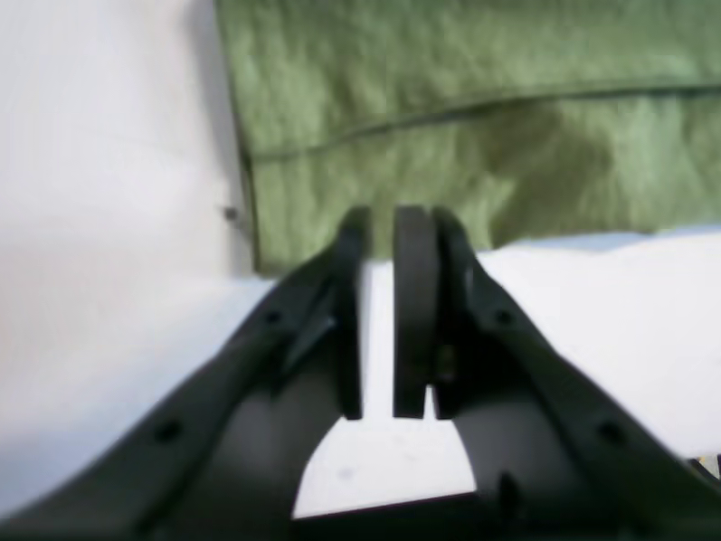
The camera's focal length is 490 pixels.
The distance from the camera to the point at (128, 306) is 15.6 cm.
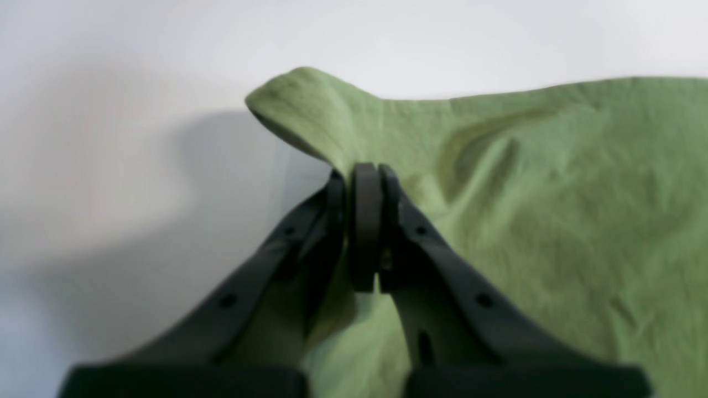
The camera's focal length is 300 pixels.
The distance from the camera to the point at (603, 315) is 16.0 cm.
